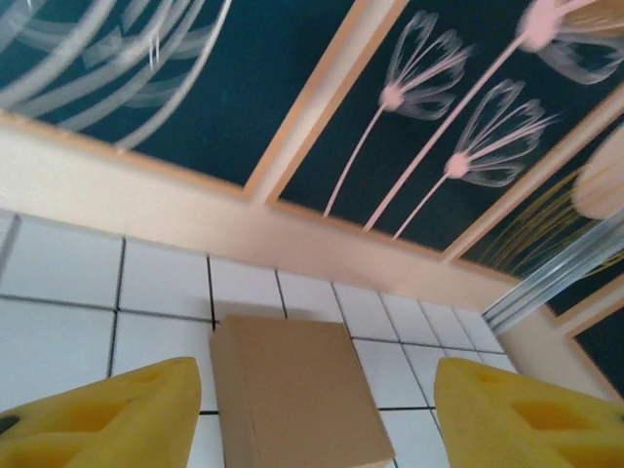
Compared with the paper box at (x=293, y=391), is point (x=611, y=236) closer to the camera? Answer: no
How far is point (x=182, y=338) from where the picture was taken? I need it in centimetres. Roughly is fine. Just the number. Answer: 39
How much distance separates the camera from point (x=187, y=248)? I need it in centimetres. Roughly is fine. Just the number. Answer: 48
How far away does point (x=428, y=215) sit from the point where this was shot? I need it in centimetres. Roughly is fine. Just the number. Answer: 55
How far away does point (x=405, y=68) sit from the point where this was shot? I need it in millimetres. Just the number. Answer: 378
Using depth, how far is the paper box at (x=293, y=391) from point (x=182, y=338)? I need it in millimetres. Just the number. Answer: 126
